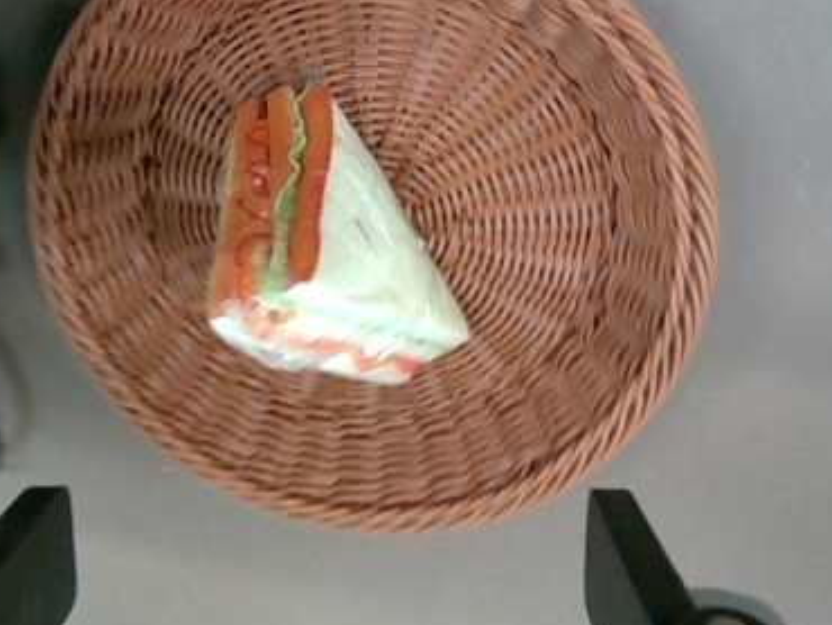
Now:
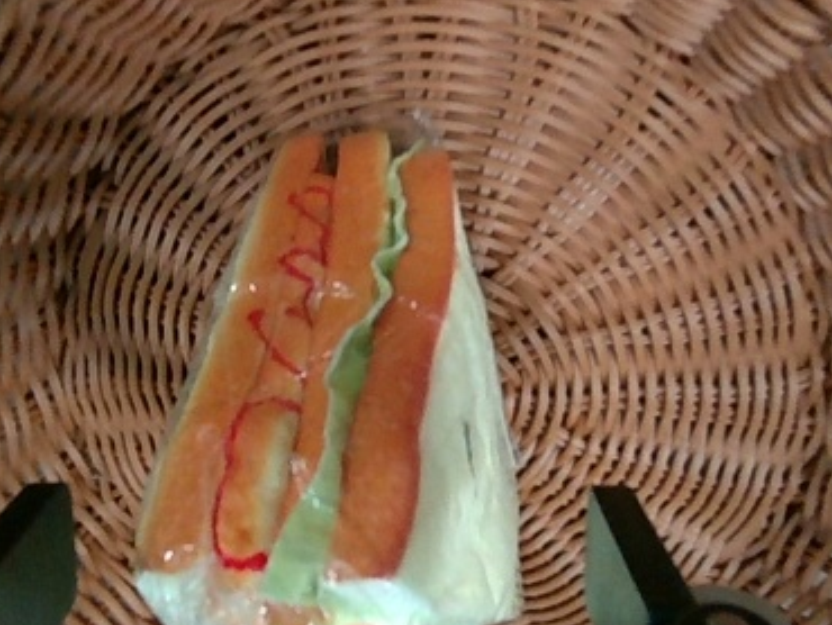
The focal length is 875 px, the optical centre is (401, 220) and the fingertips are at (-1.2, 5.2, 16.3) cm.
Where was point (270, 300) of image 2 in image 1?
[246, 191]
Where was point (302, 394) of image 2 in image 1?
[266, 227]
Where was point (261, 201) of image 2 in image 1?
[232, 143]
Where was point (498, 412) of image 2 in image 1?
[396, 219]
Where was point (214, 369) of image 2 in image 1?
[225, 231]
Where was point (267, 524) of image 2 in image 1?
[259, 282]
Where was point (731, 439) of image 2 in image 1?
[557, 254]
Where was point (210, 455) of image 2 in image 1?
[230, 266]
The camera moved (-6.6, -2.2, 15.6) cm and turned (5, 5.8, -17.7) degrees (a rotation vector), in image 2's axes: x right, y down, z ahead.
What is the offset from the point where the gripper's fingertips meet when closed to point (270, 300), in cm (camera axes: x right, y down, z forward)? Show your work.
Same point in image 1: (246, 191)
Lens distortion: small
Corrected for the turn = (246, 191) rotated by (-5, -5.8, 17.7) degrees = (159, 206)
Shift in x = 159 − 270 = -111 px
Pixels from centre = 159 − 401 = -242 px
Depth = (focal length × move right − pixels from centre × move ahead) / shift = (875 × (-6.6) − (-242) × 15.6) / (-111) = (-5775 − (-3775.2)) / (-111) = -1999.8 / (-111) = 18.0 cm
Right of the camera = (x − centre x) × depth / focal length = (270 − 401) × 18.0 / 875 = -2.7 cm
Down from the camera = (y − centre y) × depth / focal length = (300 − 220) × 18.0 / 875 = 1.6 cm
Offset = (right, down, depth) − fingertips = (-2.7, 1.6, 18.0) − (-1.2, 5.2, 16.3) = (-1.5, -3.6, 1.7) cm
Would closing now pinch that exact spot? no
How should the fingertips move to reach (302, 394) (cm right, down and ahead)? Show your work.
Same point in image 1: (266, 227)
Lens distortion: small
Corrected for the turn = (266, 227) rotated by (-5, -5.8, 17.7) degrees = (167, 247)
Shift in y = 247 − 394 = -147 px
Pixels from centre = 247 − 220 = 27 px
Depth = (focal length × move down − pixels from centre × move ahead) / shift = (875 × (-2.2) − 27 × 15.6) / (-147) = (-1925 − 421.2) / (-147) = -2346.2 / (-147) = 16.0 cm
Right of the camera = (x − centre x) × depth / focal length = (302 − 401) × 16.0 / 875 = -1.8 cm
Down from the camera = (y − centre y) × depth / focal length = (394 − 220) × 16.0 / 875 = 3.2 cm
Offset = (right, down, depth) − fingertips = (-1.8, 3.2, 16.0) − (-1.2, 5.2, 16.3) = (-0.6, -2.0, -0.3) cm
Would closing now pinch that exact spot? no
